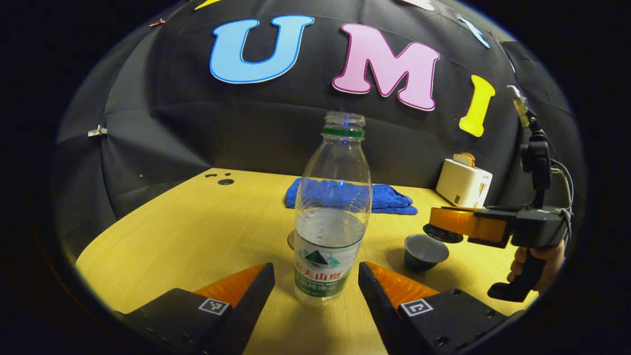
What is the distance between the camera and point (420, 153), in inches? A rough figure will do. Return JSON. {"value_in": 22}
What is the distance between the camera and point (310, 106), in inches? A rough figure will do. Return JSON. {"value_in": 19}
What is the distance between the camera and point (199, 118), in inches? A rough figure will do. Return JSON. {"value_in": 18}
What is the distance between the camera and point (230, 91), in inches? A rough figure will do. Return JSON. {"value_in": 17}
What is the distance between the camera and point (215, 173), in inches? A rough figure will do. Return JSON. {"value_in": 21}
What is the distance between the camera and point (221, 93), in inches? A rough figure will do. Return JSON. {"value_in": 17}
